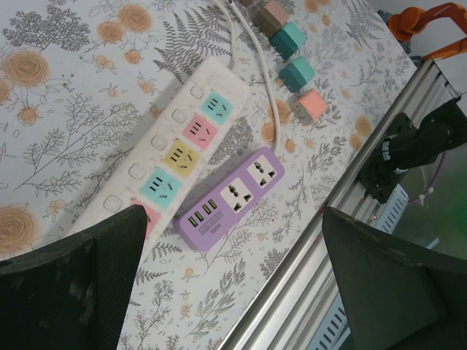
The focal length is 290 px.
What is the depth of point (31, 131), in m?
0.300
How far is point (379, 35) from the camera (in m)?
0.592
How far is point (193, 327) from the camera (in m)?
0.330
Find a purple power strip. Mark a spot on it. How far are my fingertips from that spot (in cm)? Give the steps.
Where the fingertips would meet: pixel (233, 211), depth ≈ 14.9 cm
Purple power strip: pixel (221, 208), depth ≈ 33.9 cm
Ahead = object depth − fingertip depth = 33.9 − 14.9 = 19.0 cm
Right of the fingertips ≈ -1.2 cm
Down from the fingertips ≈ 2.0 cm
Distance = √(ahead² + right² + down²) = √(19.0² + (-1.2)² + 2.0²) = 19.1 cm
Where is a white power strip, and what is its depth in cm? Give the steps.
Location: (157, 174)
Opposite edges: (138, 143), (192, 185)
Span in pixels = √((192 − 138)² + (185 − 143)²) = 68 px
True span ≈ 7.6 cm
Distance = focal length × true span / span in pixels = 290 × 7.6 / 68 = 32.4 cm
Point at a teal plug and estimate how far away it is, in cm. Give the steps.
Location: (289, 39)
Opposite edges: (277, 50), (300, 30)
Span in pixels = √((300 − 277)² + (50 − 30)²) = 30 px
True span ≈ 4.7 cm
Distance = focal length × true span / span in pixels = 290 × 4.7 / 30 = 45.4 cm
